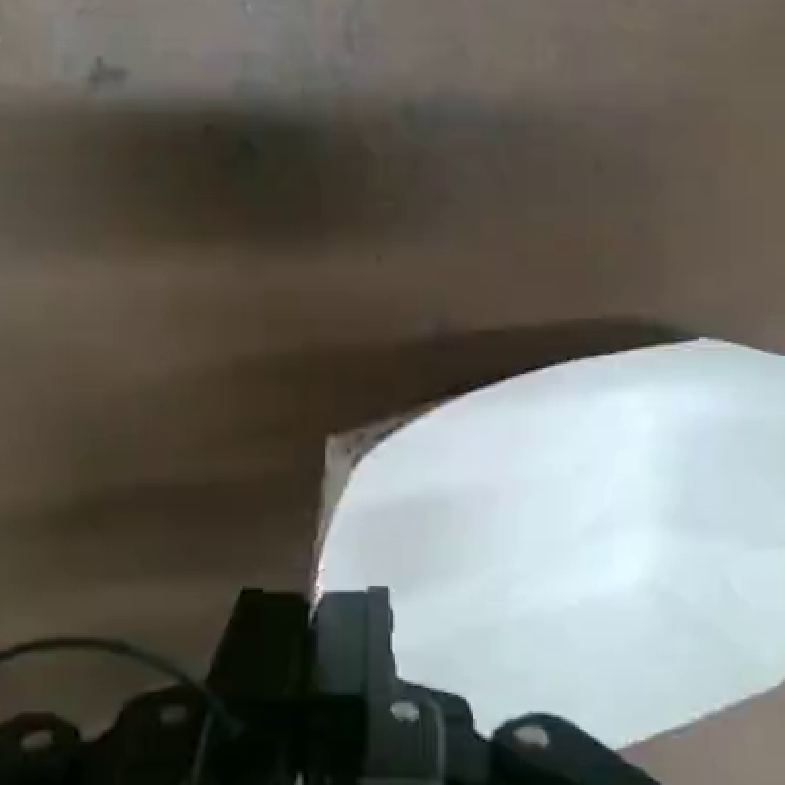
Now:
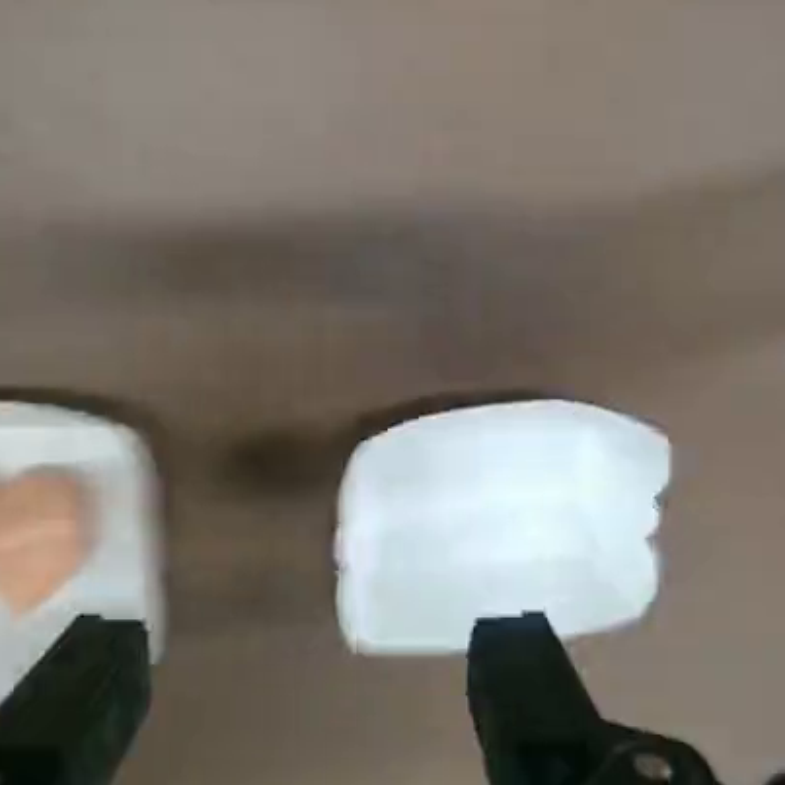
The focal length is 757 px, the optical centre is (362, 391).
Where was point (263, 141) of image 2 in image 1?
out of view
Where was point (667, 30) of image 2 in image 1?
out of view
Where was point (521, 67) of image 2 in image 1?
out of view
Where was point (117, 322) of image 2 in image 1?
out of view
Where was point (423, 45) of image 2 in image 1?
out of view
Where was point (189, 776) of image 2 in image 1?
out of view
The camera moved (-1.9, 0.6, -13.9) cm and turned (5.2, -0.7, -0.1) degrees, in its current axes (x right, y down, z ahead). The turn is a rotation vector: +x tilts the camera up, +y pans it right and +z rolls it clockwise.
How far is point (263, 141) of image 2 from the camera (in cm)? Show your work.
In image 1: out of view, so can't triangulate
Estimated depth ≈ 29.0 cm
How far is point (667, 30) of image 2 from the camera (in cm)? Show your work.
In image 1: out of view, so can't triangulate
Estimated depth ≈ 30.5 cm
